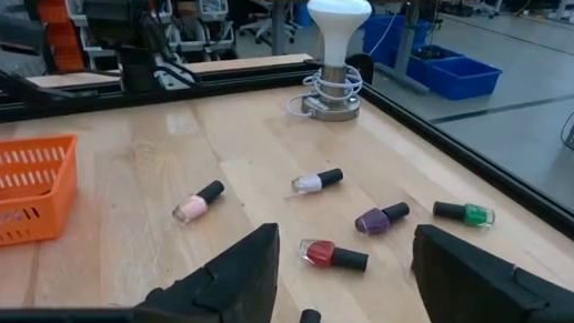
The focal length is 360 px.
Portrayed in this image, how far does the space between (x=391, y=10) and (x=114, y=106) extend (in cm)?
318.8

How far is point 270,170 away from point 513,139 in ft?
7.908

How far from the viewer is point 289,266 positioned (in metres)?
0.320

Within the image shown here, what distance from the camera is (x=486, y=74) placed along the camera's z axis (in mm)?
2818

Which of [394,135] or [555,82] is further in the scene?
[555,82]

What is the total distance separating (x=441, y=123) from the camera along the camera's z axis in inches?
96.56

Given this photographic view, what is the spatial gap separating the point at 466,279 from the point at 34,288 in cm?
34.1

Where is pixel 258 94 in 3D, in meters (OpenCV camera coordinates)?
(-0.050, -0.119, 0.653)

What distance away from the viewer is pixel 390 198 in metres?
0.408

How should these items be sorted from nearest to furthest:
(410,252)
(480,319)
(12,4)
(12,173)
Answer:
(480,319) → (410,252) → (12,173) → (12,4)

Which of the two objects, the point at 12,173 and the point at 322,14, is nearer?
the point at 12,173

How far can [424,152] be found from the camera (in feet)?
1.636

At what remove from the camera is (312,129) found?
547 millimetres

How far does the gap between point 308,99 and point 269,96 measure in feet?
0.281

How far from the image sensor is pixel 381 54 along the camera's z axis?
3241 millimetres

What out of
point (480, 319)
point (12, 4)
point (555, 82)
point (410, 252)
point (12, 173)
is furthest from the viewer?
point (555, 82)

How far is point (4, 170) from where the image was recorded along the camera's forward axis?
0.395m

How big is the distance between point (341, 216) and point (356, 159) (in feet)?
0.402

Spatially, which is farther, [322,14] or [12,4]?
[12,4]

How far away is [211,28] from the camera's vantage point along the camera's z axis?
2152 mm

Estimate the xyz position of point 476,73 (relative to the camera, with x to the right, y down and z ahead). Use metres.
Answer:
(1.617, -0.747, 2.966)

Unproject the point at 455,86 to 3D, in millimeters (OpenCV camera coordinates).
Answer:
(1319, -589, 2732)

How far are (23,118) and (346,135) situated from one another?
0.467 meters
